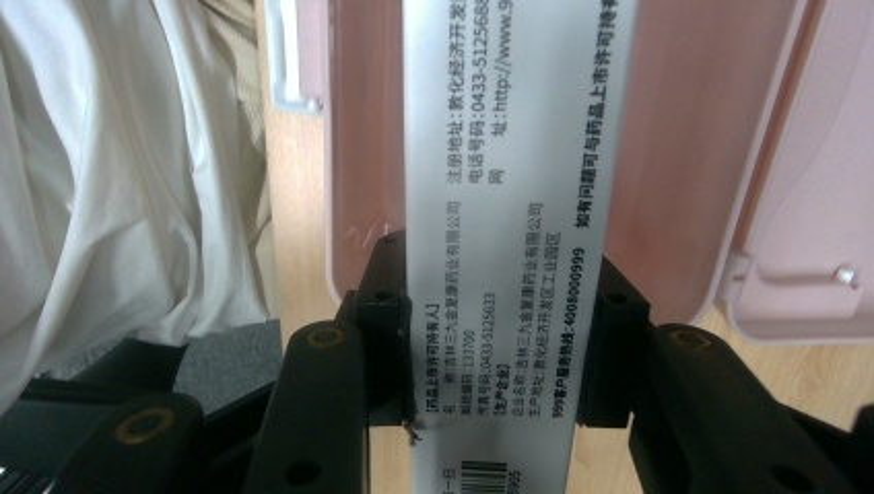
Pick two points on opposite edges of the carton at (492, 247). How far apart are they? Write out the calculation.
Real size ~ 3.0 cm
Edge pixels: (407, 247), (602, 247)
Size in the image = 602 - 407 = 195 px
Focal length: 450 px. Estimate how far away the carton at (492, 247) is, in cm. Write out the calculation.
Depth = focal length * real size / size in the image = 450 * 3.0 / 195 = 6.9 cm
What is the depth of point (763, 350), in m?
0.334
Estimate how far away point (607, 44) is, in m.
0.058
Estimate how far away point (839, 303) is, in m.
0.214
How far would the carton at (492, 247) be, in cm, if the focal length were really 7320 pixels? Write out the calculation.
Depth = focal length * real size / size in the image = 7320 * 3.0 / 195 = 112.6 cm
